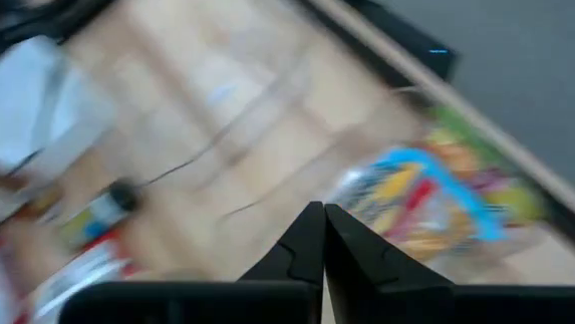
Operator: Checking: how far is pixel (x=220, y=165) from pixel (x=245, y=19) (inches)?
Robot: 8.9 inches
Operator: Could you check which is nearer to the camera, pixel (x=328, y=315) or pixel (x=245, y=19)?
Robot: Pixel (x=328, y=315) is the nearer one.
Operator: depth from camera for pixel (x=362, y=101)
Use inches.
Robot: I'd say 16.6 inches.
